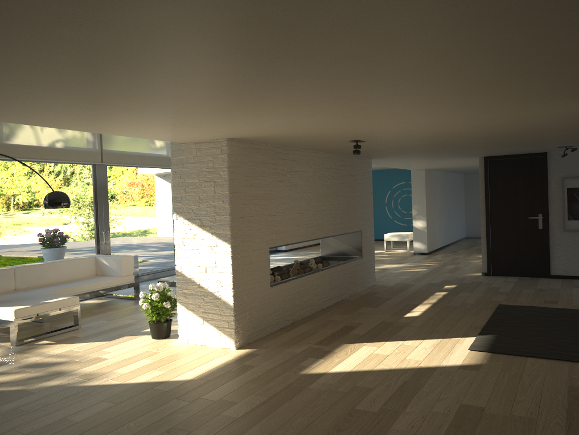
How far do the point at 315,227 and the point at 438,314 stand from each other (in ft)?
5.70

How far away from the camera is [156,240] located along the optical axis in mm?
9466

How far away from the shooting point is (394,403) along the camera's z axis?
3333 mm

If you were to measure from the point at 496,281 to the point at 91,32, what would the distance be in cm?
737

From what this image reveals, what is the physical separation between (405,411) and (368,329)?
2.04 m

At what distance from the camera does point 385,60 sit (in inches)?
86.3

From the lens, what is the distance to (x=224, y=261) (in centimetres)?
469

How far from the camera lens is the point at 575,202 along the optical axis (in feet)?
25.0

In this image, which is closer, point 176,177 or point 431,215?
point 176,177

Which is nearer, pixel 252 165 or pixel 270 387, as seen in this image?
pixel 270 387

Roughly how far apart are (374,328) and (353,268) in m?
1.93

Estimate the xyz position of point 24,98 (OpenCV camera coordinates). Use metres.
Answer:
(-1.41, -0.63, 2.68)

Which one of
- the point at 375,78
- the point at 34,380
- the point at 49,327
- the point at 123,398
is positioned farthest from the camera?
the point at 49,327

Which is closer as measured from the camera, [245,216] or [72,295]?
[245,216]

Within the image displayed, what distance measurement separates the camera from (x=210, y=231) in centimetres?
476

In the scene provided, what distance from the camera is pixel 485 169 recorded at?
821 centimetres

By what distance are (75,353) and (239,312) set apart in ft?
5.26

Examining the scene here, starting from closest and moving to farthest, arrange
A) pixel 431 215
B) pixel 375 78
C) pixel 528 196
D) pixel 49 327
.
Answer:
pixel 375 78, pixel 49 327, pixel 528 196, pixel 431 215

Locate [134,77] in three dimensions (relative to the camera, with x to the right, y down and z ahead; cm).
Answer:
(-72, -64, 232)

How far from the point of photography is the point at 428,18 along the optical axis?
1.69 meters

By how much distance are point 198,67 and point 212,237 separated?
2.72 m

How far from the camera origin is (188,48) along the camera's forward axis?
6.27 ft

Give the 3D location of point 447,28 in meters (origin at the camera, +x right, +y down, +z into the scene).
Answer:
(0.57, -0.68, 1.80)
